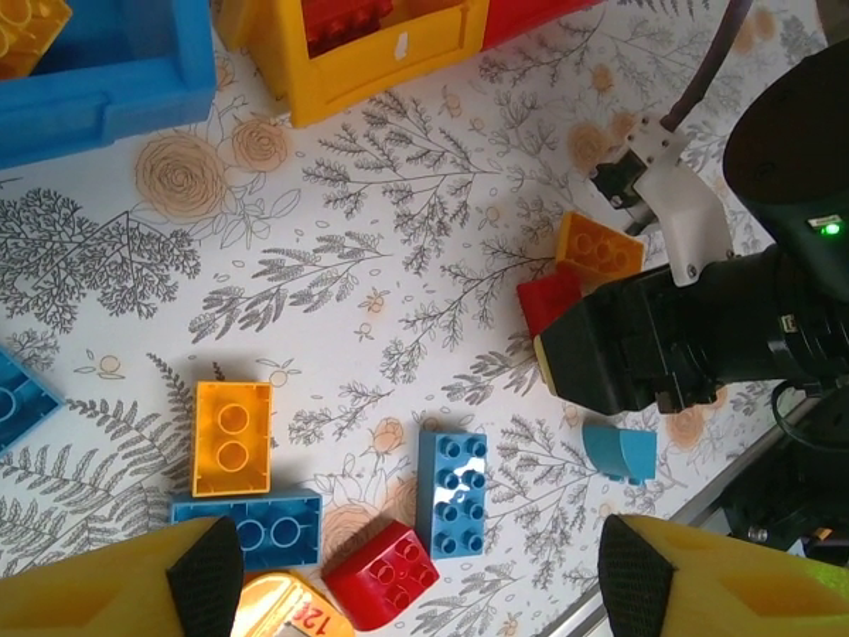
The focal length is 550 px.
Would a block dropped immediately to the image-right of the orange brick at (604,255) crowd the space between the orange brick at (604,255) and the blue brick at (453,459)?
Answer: no
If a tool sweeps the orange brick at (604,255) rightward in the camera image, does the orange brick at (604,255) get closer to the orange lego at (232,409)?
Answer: no
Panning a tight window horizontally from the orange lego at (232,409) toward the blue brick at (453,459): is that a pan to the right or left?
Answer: right
